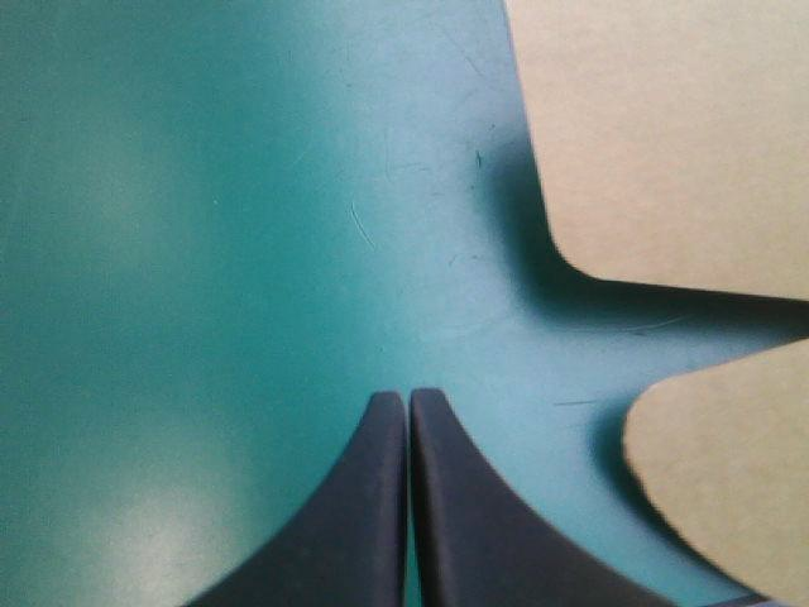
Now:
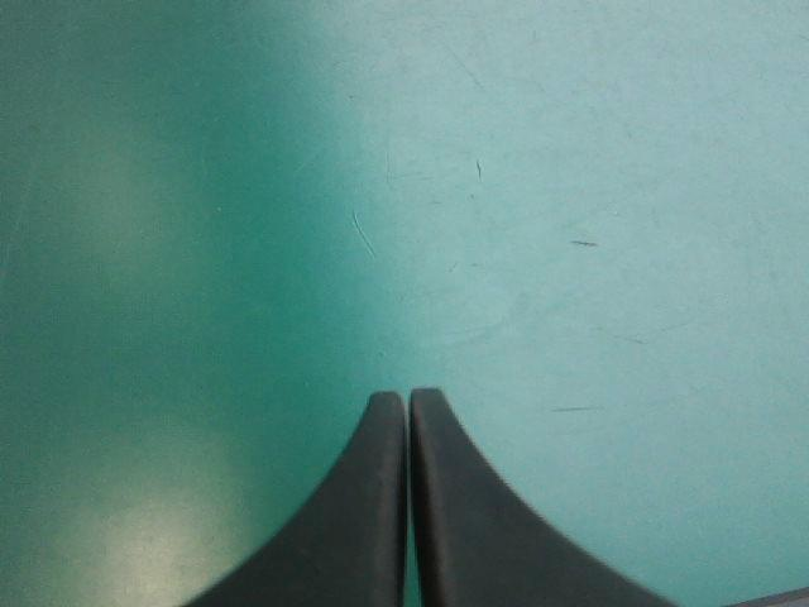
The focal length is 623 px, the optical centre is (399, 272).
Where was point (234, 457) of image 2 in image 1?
[233, 453]
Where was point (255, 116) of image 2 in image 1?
[251, 107]
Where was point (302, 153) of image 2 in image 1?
[299, 144]
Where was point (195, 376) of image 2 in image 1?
[193, 372]
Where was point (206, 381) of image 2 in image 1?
[205, 377]
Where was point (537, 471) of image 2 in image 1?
[538, 465]
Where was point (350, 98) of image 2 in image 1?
[348, 86]
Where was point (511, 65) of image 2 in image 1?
[512, 51]
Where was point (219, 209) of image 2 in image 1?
[215, 202]
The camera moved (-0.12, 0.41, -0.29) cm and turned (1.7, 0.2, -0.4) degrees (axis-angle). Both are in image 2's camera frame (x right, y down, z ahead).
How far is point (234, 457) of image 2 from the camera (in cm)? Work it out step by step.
Same point in image 1: (233, 453)
Lens distortion: small
Corrected for the turn = (233, 453) rotated by (-1.7, -0.2, 0.4) degrees = (228, 472)
Shift in y = 472 - 457 = 15 px
Pixels from centre = 472 - 272 = 200 px
Depth = (focal length * move down - pixels from centre * move ahead) / shift = (623 * 0.41 - 200 * (-0.29)) / 15 = (255.43 - (-58)) / 15 = 313.43 / 15 = 20.9 cm
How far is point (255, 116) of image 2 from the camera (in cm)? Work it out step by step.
Same point in image 1: (251, 107)
Lens distortion: small
Corrected for the turn = (251, 107) rotated by (-1.7, -0.2, 0.4) degrees = (251, 125)
Shift in y = 125 - 116 = 9 px, too small to triangulate
Depth by eye: about 24.6 cm
